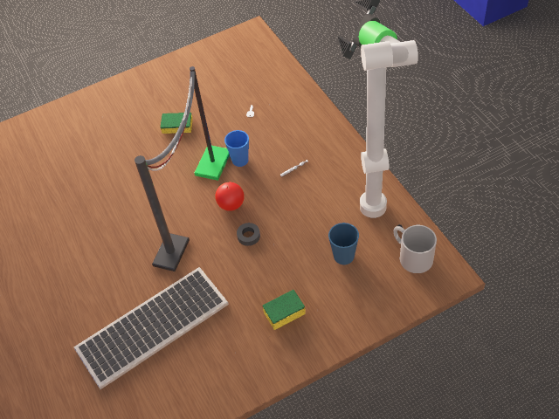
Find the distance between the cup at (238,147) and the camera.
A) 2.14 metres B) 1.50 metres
A) 2.14 metres
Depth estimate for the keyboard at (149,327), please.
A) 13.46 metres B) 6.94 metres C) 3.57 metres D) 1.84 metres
D) 1.84 metres
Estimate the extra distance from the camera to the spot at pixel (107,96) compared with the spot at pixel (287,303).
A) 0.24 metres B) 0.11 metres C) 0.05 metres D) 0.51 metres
D) 0.51 metres
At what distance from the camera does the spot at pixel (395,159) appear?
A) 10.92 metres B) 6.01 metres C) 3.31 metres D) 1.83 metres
C) 3.31 metres
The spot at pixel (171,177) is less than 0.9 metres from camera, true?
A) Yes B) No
B) No
